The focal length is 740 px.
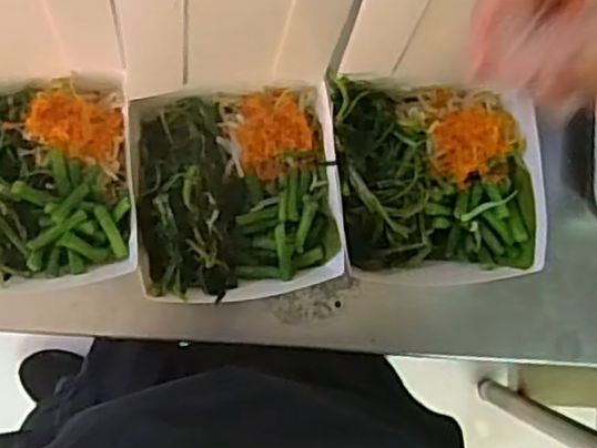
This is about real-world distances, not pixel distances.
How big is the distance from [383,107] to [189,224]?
14.0cm

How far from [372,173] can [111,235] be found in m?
0.168

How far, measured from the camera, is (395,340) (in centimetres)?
51.1

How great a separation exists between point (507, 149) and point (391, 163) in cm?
7.5

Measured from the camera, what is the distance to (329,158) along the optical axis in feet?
1.521

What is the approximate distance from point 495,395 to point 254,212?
36.83 inches

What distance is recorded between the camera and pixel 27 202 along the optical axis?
436 millimetres

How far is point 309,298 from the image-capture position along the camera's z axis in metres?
0.504

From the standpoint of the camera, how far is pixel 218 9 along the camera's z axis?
366 mm

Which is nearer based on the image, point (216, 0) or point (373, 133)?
point (216, 0)

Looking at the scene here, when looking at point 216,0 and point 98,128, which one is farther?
point 98,128

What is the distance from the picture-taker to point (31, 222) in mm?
440

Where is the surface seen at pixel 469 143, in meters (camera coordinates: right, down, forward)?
(0.106, -0.051, 0.474)

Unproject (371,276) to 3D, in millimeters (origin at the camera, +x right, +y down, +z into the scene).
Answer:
(47, 35, 503)

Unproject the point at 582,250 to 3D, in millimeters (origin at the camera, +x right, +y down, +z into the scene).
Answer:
(191, 17, 525)

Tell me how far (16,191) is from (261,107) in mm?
158

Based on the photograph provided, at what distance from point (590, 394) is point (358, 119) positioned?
0.906 m

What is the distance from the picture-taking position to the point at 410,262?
483mm

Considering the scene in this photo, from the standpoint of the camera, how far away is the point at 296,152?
46.7cm

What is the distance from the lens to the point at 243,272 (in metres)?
0.471

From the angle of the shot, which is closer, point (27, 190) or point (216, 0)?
point (216, 0)
